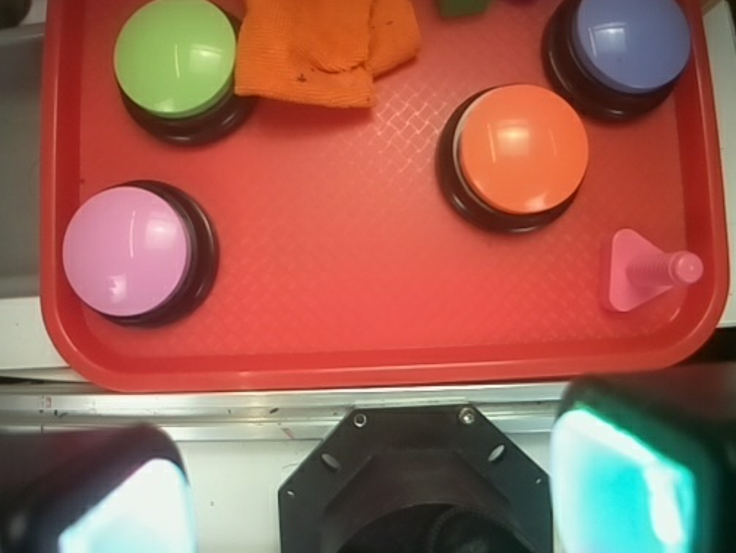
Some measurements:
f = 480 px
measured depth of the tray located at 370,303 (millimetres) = 287
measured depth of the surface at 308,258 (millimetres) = 288
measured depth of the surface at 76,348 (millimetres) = 274
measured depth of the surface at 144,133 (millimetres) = 291
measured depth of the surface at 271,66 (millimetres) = 255
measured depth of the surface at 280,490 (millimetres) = 269
